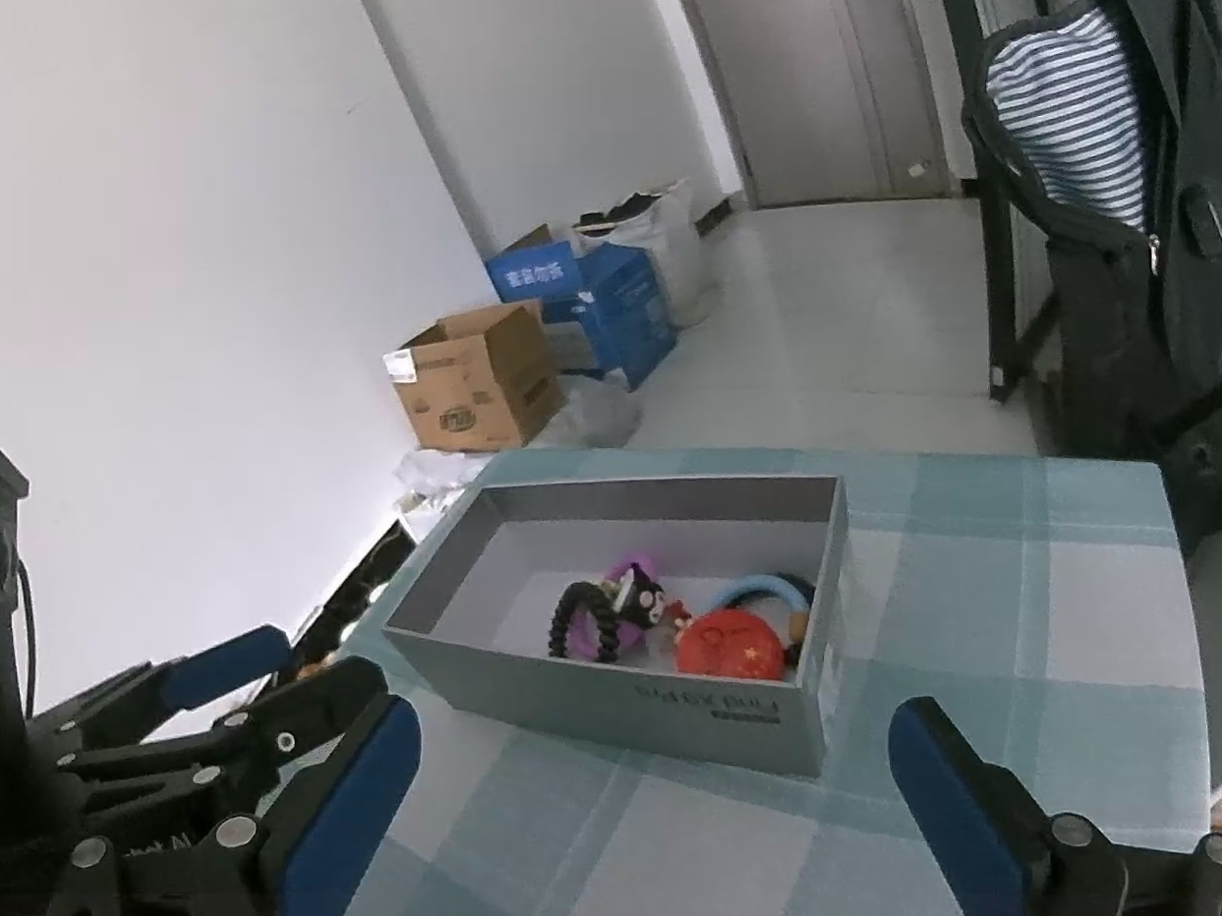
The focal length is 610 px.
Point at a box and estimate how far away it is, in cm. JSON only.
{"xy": [474, 617], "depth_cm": 29.6}
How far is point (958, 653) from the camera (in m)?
0.218
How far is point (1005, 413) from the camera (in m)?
0.921
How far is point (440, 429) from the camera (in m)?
1.077
